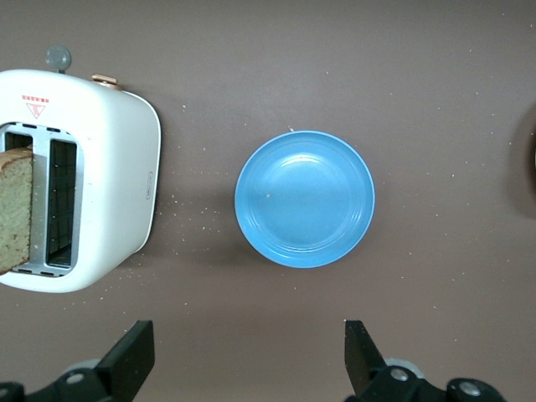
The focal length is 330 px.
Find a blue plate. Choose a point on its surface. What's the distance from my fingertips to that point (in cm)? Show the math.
Where the fingertips would meet: at (250, 327), depth ≈ 16.4 cm
Blue plate: at (304, 194), depth ≈ 47.9 cm
Forward = object depth − fingertip depth = 47.9 − 16.4 = 31.5 cm
Right of the fingertips ≈ 6.0 cm
Down from the fingertips ≈ -7.7 cm
Total distance = √(forward² + right² + down²) = √(31.5² + 6.0² + (-7.7)²) = 33.0 cm
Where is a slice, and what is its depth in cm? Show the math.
Pixel: (15, 161)
Edges: (16, 148), (16, 265)
Apparent span = 265 − 148 = 117 px
Real span ≈ 11.2 cm
Distance from the camera = focal length × real span ÷ apparent span = 330 × 11.2 ÷ 117 = 31.6 cm
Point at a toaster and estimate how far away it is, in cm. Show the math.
Pixel: (92, 131)
Edges: (80, 79), (80, 288)
Apparent span = 288 − 79 = 209 px
Real span ≈ 20.8 cm
Distance from the camera = focal length × real span ÷ apparent span = 330 × 20.8 ÷ 209 = 32.8 cm
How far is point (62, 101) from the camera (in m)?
0.30
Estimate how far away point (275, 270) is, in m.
0.51
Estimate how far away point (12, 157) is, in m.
0.29
